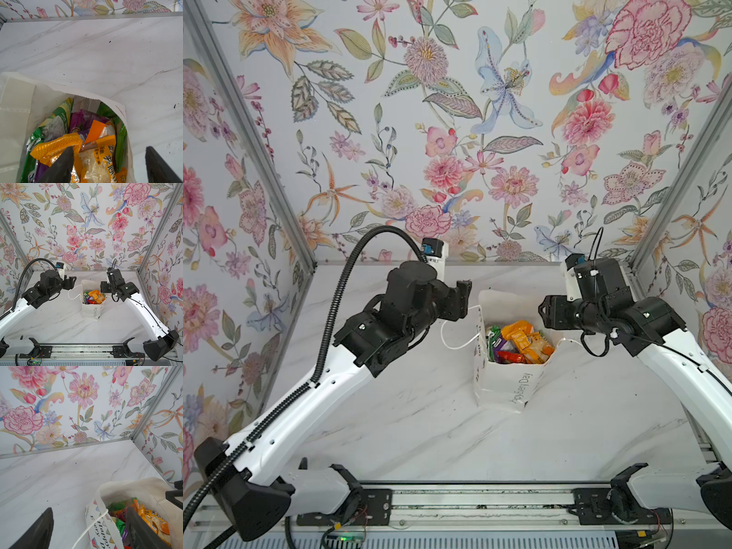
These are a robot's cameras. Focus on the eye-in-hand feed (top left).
Q: distance camera the spot at column 125, row 83
A: roughly 38.7 cm
Q: distance the spot at column 121, row 34 and the snacks at column 97, row 161
A: roughly 42.7 cm
Q: The spot at column 163, row 47 closer than the spot at column 98, row 166? Write 1 for yes and 0 for no.
A: 0
Q: Checking: how far is the snacks at column 97, row 161 from my camera right now?
A: roughly 16.6 cm
Q: camera to the spot at column 121, row 34 longer than camera to the spot at column 177, row 138? Write 1 for yes and 0 for no.
A: 1
Q: Measure how far the spot at column 177, row 138 and the spot at column 125, row 83 are from each other.
A: roughly 21.5 cm
Q: The spot at column 146, row 38 vs the spot at column 12, row 14: is the first one farther from the camera? Write 1 for yes and 0 for no.
A: 0
Q: The spot at column 146, row 38 to the spot at column 98, row 166, how far?
A: roughly 41.7 cm
